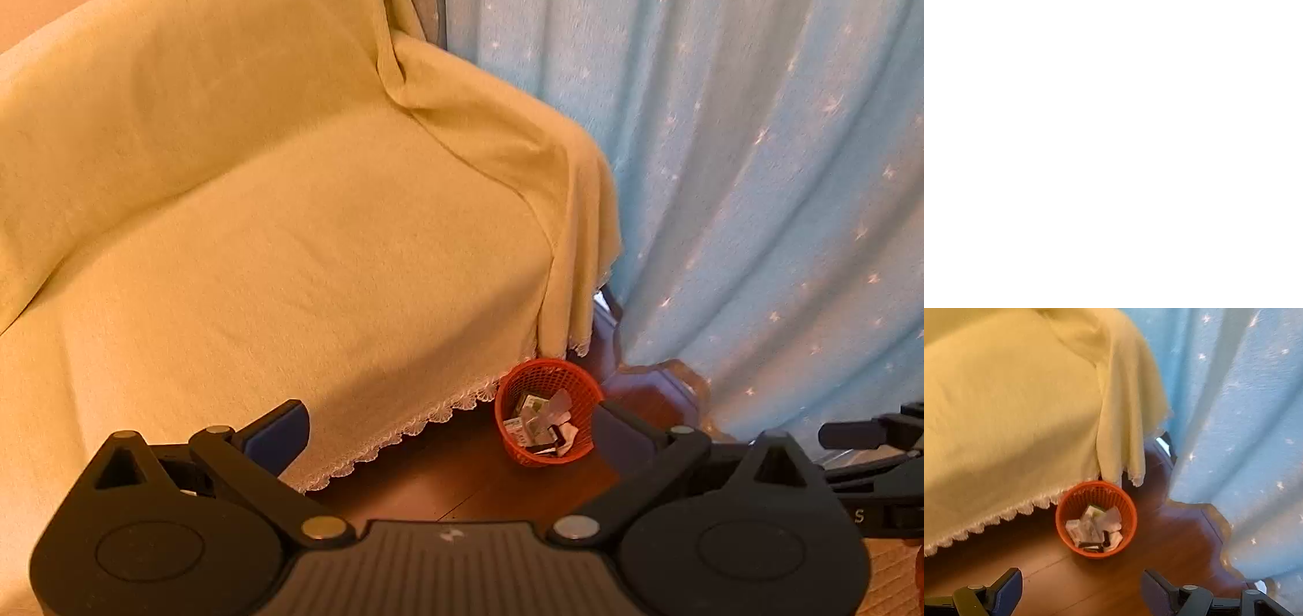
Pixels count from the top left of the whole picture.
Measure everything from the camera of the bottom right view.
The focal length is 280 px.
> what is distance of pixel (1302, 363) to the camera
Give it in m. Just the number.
0.331
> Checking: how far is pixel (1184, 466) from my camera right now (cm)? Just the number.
70.5
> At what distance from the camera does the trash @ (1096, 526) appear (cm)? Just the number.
79.7
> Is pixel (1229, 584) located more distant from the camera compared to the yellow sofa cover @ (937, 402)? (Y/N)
Y
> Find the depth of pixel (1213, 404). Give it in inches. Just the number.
20.0
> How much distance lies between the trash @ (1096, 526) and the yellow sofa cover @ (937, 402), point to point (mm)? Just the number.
551
